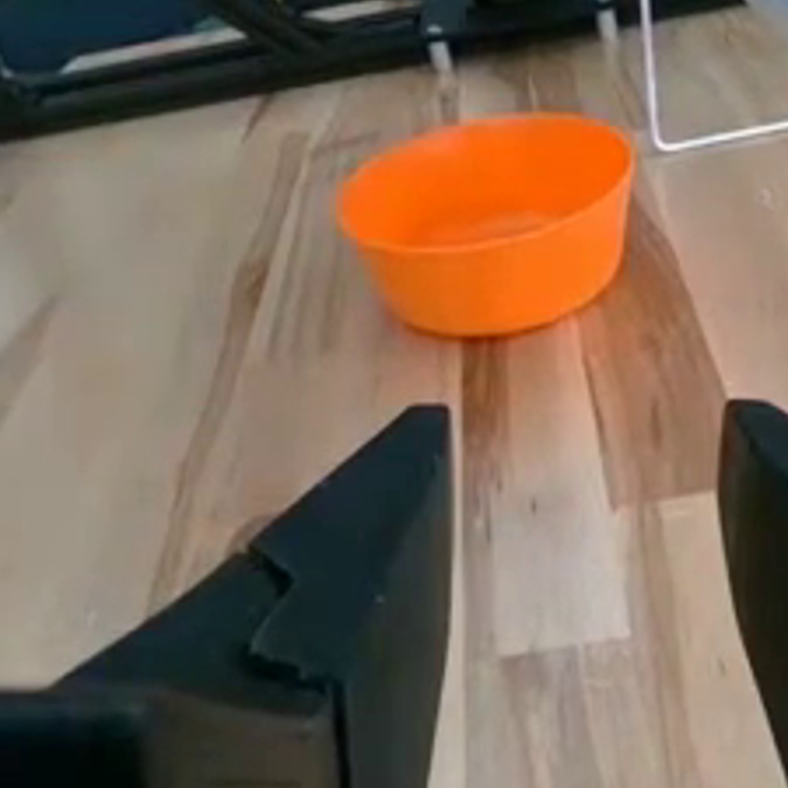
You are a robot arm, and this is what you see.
the orange bowl @ 481,215 grasp width (cm):
9.9
